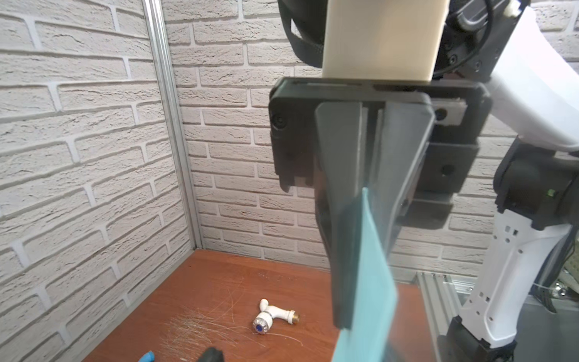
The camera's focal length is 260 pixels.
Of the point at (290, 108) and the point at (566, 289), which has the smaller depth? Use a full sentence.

Between the point at (290, 108) and the point at (566, 289), the one that comes first in depth is the point at (290, 108).

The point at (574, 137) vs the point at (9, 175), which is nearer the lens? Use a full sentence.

Of the point at (574, 137) and the point at (9, 175), nearest the camera position is the point at (574, 137).

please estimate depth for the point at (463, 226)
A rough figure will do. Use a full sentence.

Seen from the camera, the point at (463, 226) lies at a depth of 25 in.

